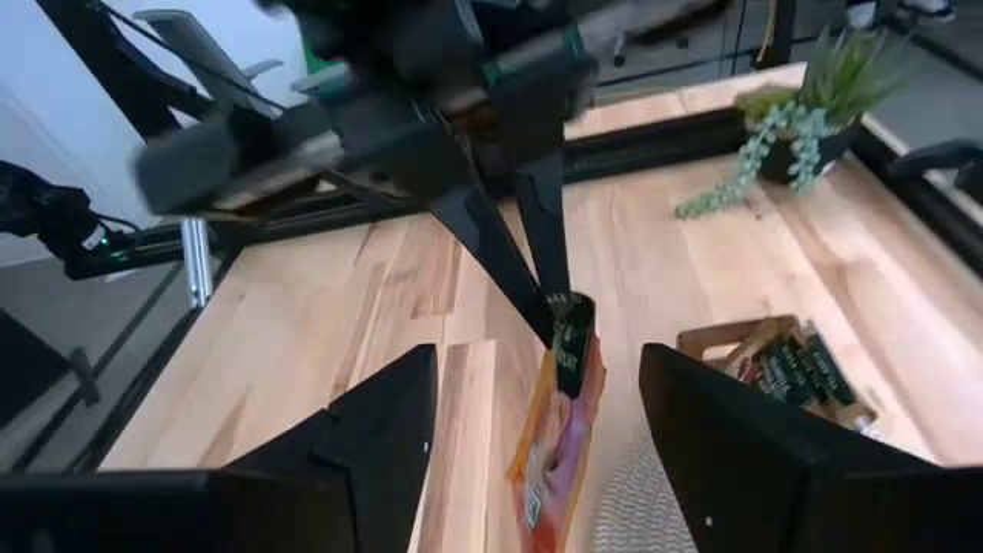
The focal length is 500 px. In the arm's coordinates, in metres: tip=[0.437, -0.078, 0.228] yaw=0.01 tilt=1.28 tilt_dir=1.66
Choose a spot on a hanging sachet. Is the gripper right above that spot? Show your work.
Hanging sachet: at (556, 438)
Spot straight below the gripper: (562, 409)
Error right in the image ≈ -0.003 m
Error up in the image ≈ -0.003 m
Image right, in the arm's axes = (cos(yaw), sin(yaw)) = (cos(0.01), sin(0.01)) = (1.000, 0.010)
Image up, in the arm's axes = (-sin(yaw), cos(yaw)) = (-0.010, 1.000)
Move = error right * image right + error up * image up = -0.003 * (1.000, 0.010) + (-0.003) * (-0.010, 1.000) = (-0.003, -0.003) m
Target = tip + move = (0.437, -0.078) + (-0.003, -0.003) = (0.434, -0.081) m
Length of the move = sqrt((-0.003)^2 + (-0.003)^2) = 0.004 m
Lined up (within 0.02 m)? 0.004 < 0.02, so yes
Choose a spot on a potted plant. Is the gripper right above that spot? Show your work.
Potted plant: at (799, 106)
Spot straight below the gripper: (562, 409)
Error right in the image ≈ 0.224 m
Error up in the image ≈ 0.358 m
Image right, in the arm's axes = (cos(yaw), sin(yaw)) = (cos(0.01), sin(0.01)) = (1.000, 0.010)
Image up, in the arm's axes = (-sin(yaw), cos(yaw)) = (-0.010, 1.000)
Move = error right * image right + error up * image up = 0.224 * (1.000, 0.010) + 0.358 * (-0.010, 1.000) = (0.220, 0.360) m
Target = tip + move = (0.437, -0.078) + (0.220, 0.360) = (0.657, 0.282) m
Length of the move = sqrt(0.220^2 + 0.360^2) = 0.422 m
Lined up (within 0.02 m)? 0.422 >= 0.02, so no
